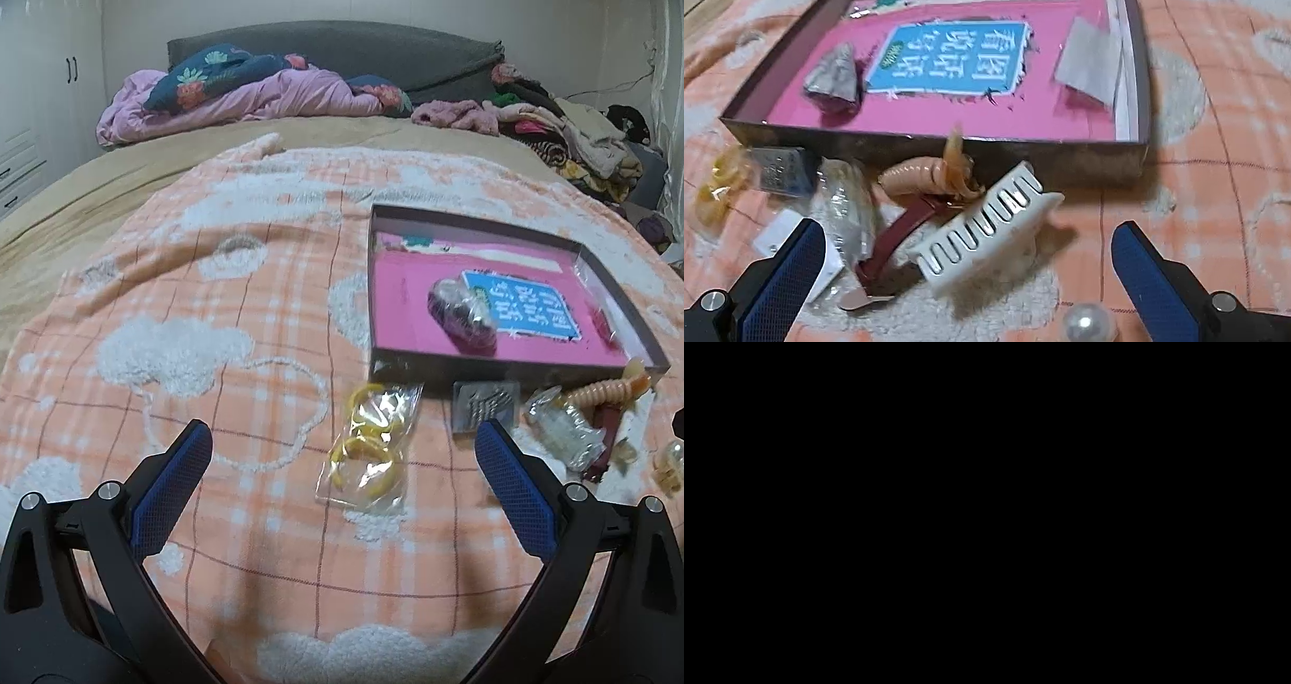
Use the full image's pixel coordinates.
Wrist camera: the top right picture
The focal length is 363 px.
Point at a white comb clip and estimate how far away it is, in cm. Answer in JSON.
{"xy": [989, 233], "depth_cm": 15.5}
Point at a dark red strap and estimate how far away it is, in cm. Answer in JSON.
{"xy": [892, 240], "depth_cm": 16.9}
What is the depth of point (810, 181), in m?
0.223
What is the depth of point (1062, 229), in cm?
17.7
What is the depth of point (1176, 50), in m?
0.231
